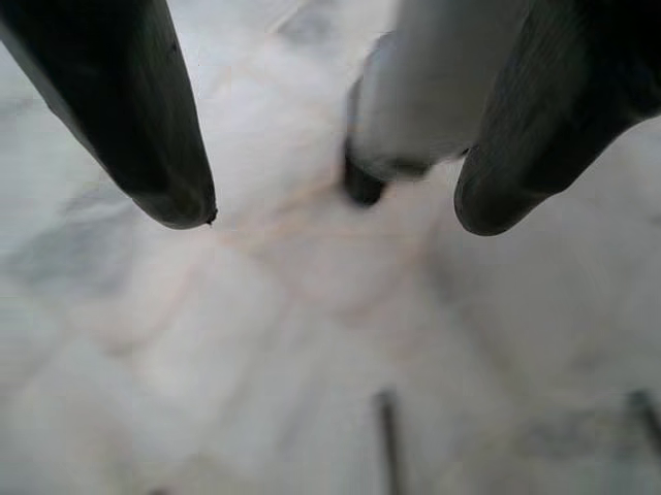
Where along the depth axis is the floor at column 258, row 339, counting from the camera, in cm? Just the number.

59.8

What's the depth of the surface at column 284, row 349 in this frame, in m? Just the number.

0.601

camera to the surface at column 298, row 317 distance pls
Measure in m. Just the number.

0.607

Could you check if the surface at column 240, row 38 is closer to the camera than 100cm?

Yes

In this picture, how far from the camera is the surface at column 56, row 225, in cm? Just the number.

58.0

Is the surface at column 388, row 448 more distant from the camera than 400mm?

Yes

